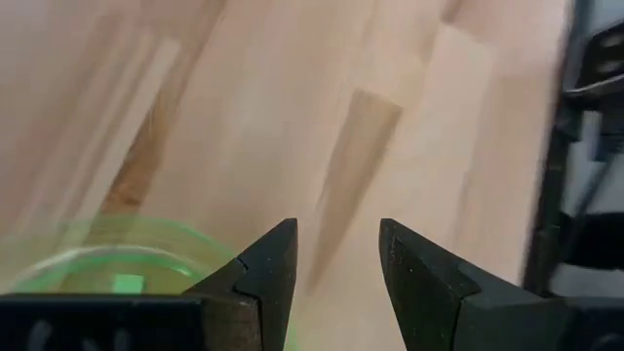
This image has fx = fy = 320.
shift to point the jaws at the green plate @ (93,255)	11 cm left and 3 cm down
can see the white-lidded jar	No
